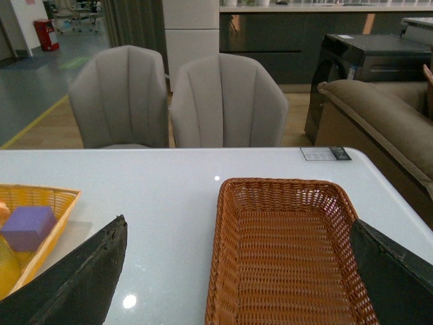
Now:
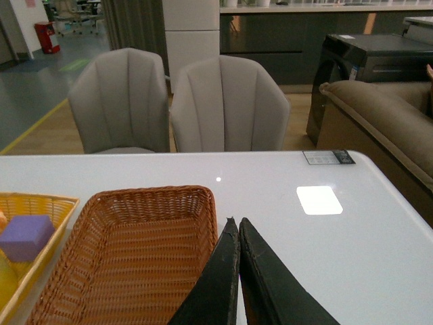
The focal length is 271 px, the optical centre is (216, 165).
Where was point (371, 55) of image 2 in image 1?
[369, 54]
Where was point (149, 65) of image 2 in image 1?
[149, 62]
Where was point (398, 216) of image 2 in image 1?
[392, 210]
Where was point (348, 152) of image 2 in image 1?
[345, 148]
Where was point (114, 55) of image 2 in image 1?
[114, 53]
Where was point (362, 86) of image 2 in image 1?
[360, 85]
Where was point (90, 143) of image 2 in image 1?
[90, 140]
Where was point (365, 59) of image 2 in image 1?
[362, 59]
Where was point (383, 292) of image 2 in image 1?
hidden
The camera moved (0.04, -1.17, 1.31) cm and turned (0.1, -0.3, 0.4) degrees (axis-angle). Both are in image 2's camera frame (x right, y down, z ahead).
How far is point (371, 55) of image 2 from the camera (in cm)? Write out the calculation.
Match in image 1: (369, 54)
Lens distortion: small
Corrected for the turn = (369, 54) rotated by (-0.1, 0.3, -0.4) degrees = (370, 53)
Shift in y = 53 - 55 = -2 px, too small to triangulate
Depth ≈ 151.6 cm
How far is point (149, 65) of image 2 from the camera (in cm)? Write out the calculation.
Match in image 1: (149, 62)
Lens distortion: small
Corrected for the turn = (149, 62) rotated by (-0.1, 0.3, -0.4) degrees = (150, 63)
Shift in y = 63 - 65 = -2 px, too small to triangulate
Depth ≈ 115.7 cm
